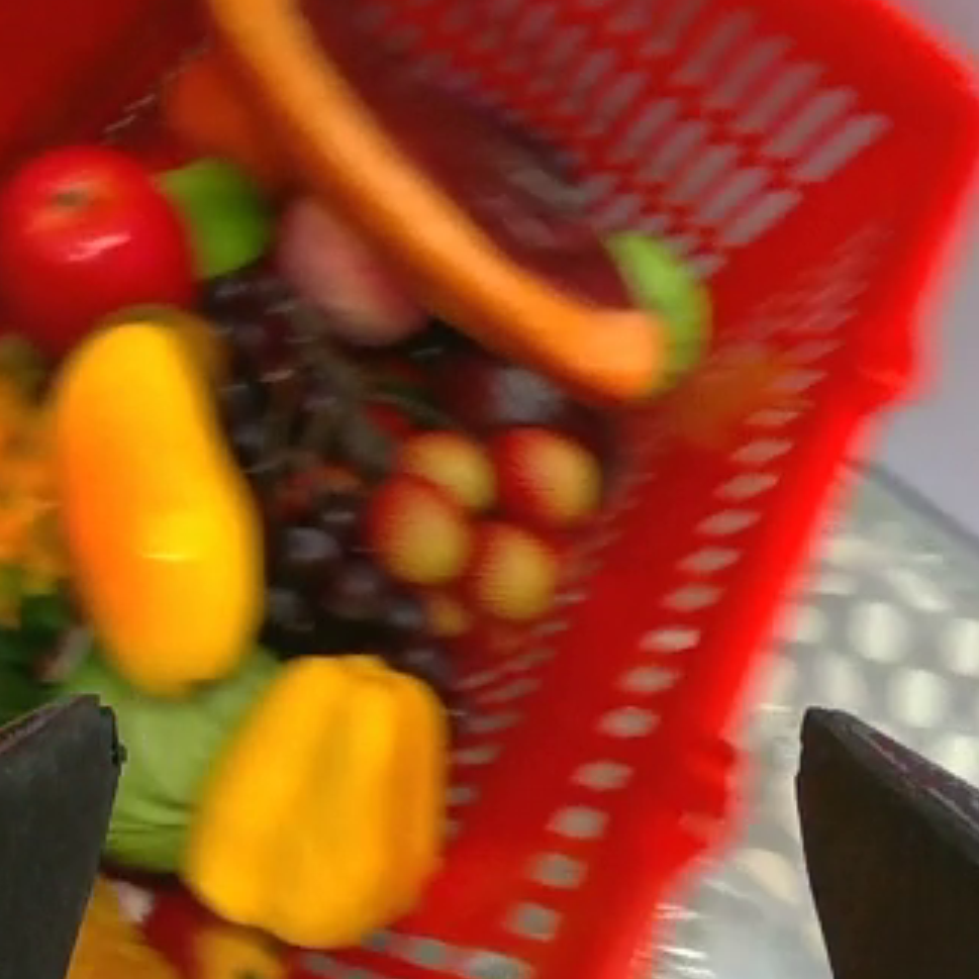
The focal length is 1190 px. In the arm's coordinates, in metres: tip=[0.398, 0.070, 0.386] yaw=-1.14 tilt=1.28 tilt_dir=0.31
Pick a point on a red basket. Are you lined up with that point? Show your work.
Red basket: at (780, 125)
Spot straight below the gripper: (143, 929)
Gap right in the picture ≈ 0.190 m
Gap up in the picture ≈ 0.309 m
Picture right, in the arm's axes = (cos(yaw), sin(yaw)) = (cos(-1.14), sin(-1.14)) = (0.418, -0.909)
Picture up, in the arm's axes = (-sin(yaw), cos(yaw)) = (0.909, 0.418)
Move = gap right × picture right + gap up × picture up = 0.190 × (0.418, -0.909) + 0.309 × (0.909, 0.418) = (0.360, -0.044) m
New position = tip + move = (0.398, 0.070) + (0.360, -0.044) = (0.758, 0.026) m
Distance to move = √(0.360² + (-0.044)²) = 0.363 m
Lined up (within 0.02 m)? 0.363 ≥ 0.02, so no
